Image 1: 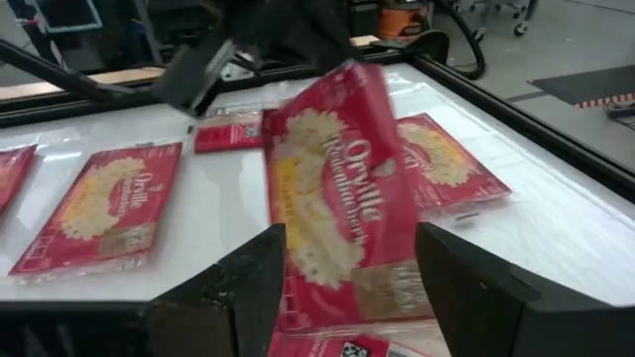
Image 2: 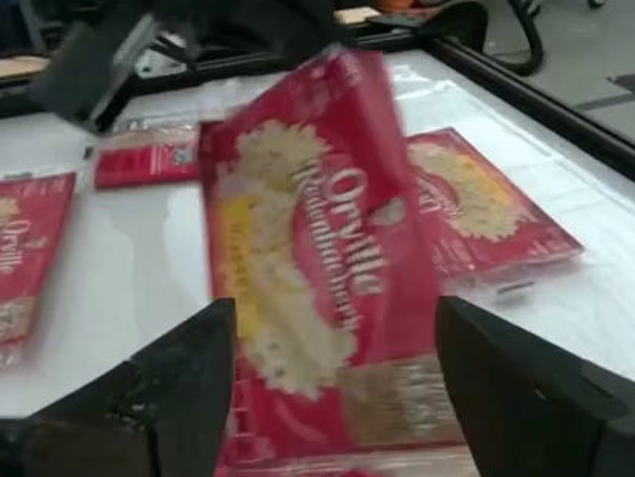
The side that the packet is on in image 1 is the right.
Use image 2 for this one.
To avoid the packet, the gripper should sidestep left.
